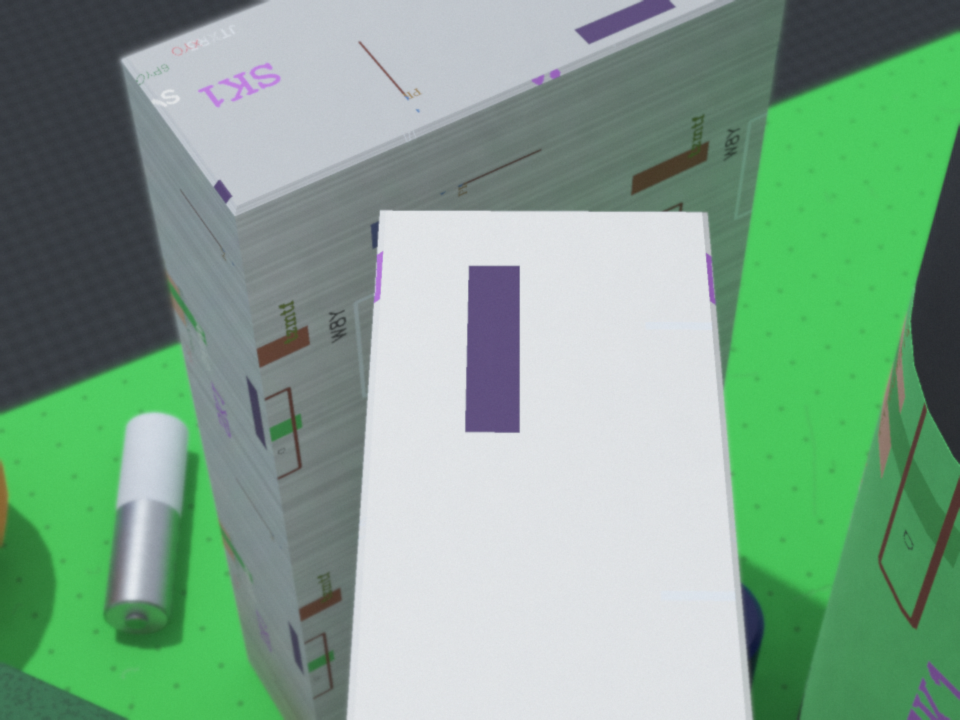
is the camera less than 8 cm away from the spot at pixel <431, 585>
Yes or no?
no
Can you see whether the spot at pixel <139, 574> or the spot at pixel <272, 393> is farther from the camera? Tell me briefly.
That would be the spot at pixel <139, 574>.
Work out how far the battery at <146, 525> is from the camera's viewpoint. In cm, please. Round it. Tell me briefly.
I'd estimate 40 cm.
